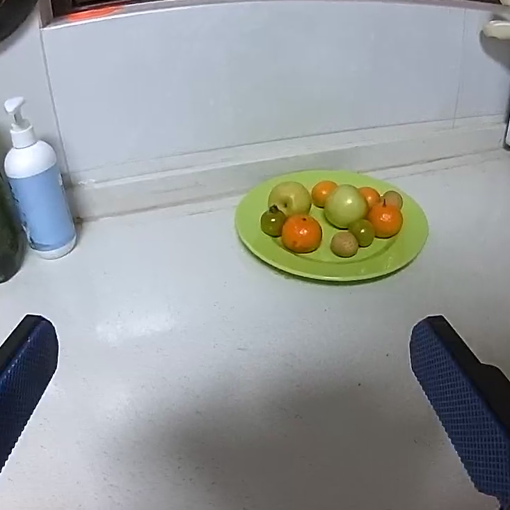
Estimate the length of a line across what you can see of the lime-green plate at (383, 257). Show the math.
Actual size ≈ 22.2 cm
Edges: (235, 225), (428, 225)
Size in the image = 428 − 235 = 193 px
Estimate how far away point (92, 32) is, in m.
0.447
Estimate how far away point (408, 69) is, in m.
0.569
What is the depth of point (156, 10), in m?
0.455
